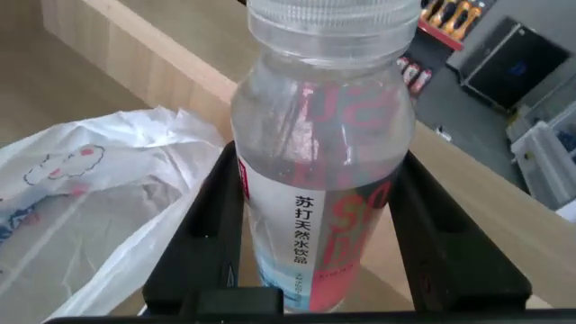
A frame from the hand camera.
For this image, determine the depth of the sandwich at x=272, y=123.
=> This photo doesn't show any sandwich.
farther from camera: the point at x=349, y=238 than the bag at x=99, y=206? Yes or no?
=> No
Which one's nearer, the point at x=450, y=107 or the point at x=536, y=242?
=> The point at x=536, y=242 is nearer.
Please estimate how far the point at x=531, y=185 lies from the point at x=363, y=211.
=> I get 3.69 metres.
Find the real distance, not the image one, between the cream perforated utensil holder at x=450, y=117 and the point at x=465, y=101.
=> The camera can't see the cream perforated utensil holder from here.
